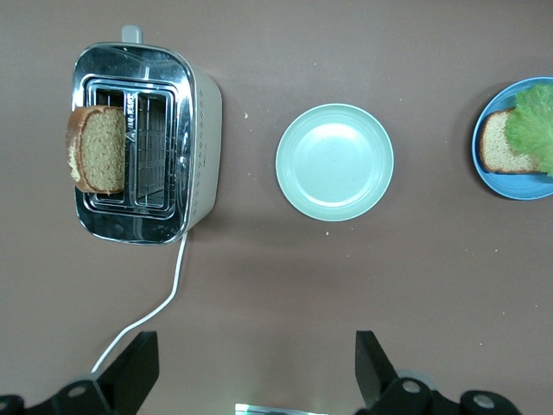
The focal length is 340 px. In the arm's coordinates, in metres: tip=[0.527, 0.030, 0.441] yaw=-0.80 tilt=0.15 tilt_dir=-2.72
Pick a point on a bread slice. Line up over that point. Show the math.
Bread slice: at (95, 138)
Where the gripper would land: (286, 190)
Offset right in the image ≈ -0.216 m
Offset up in the image ≈ 0.095 m
Image right, in the arm's axes = (cos(yaw), sin(yaw)) = (cos(-0.80), sin(-0.80)) = (0.697, -0.717)
Image up, in the arm's axes = (-sin(yaw), cos(yaw)) = (0.717, 0.697)
Move = offset right × image right + offset up × image up = -0.216 × (0.697, -0.717) + 0.095 × (0.717, 0.697) = (-0.082, 0.221) m
New position = tip + move = (0.527, 0.030) + (-0.082, 0.221) = (0.445, 0.251) m
Length of the move = √((-0.082)² + 0.221²) = 0.236 m
Lined up to begin with (within 0.02 m)? 0.236 ≥ 0.02, so no
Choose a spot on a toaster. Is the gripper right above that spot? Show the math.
Toaster: at (169, 101)
Where the gripper would land: (286, 190)
Offset right in the image ≈ -0.134 m
Offset up in the image ≈ 0.137 m
Image right, in the arm's axes = (cos(yaw), sin(yaw)) = (cos(-0.80), sin(-0.80)) = (0.697, -0.717)
Image up, in the arm's axes = (-sin(yaw), cos(yaw)) = (0.717, 0.697)
Move = offset right × image right + offset up × image up = -0.134 × (0.697, -0.717) + 0.137 × (0.717, 0.697) = (0.005, 0.192) m
New position = tip + move = (0.527, 0.030) + (0.005, 0.192) = (0.532, 0.222) m
Length of the move = √(0.005² + 0.192²) = 0.192 m
Lined up (within 0.02 m)? 0.192 ≥ 0.02, so no
